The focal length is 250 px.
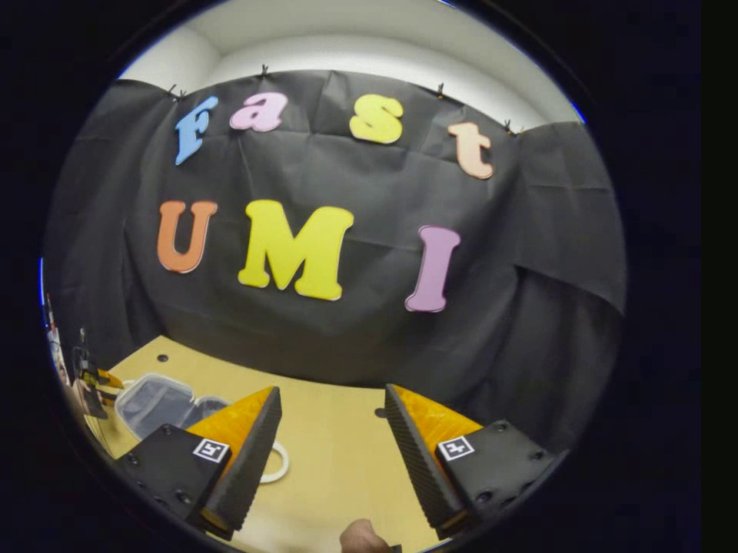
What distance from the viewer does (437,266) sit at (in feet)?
2.478

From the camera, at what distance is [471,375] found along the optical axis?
86.9 centimetres

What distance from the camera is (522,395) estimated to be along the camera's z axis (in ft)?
2.367

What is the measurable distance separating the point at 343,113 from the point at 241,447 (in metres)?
0.994

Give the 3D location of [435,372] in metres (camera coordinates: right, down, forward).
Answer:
(0.265, 0.412, 0.834)

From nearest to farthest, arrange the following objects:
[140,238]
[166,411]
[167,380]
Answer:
1. [166,411]
2. [167,380]
3. [140,238]

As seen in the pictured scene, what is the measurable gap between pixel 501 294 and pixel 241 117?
131.4 centimetres

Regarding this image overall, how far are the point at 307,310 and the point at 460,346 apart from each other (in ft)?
1.910

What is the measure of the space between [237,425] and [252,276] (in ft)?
2.316

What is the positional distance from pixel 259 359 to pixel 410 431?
31.91 inches

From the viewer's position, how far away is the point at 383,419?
2.089ft

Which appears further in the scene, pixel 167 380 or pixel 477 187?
pixel 477 187

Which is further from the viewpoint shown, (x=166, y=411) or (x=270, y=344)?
(x=270, y=344)

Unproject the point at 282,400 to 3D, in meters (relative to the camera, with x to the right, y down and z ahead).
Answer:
(-0.257, 0.444, 0.628)

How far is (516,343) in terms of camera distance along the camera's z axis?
83.7cm

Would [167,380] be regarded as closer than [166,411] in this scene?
No

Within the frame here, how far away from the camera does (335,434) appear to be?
532 mm

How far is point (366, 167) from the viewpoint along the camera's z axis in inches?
29.04

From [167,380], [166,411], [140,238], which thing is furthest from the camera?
[140,238]

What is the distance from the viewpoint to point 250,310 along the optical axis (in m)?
0.716

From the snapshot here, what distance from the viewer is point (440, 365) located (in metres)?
0.833

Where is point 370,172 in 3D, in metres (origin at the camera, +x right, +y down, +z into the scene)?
(0.014, -0.393, 0.740)

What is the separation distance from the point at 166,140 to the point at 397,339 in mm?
1414
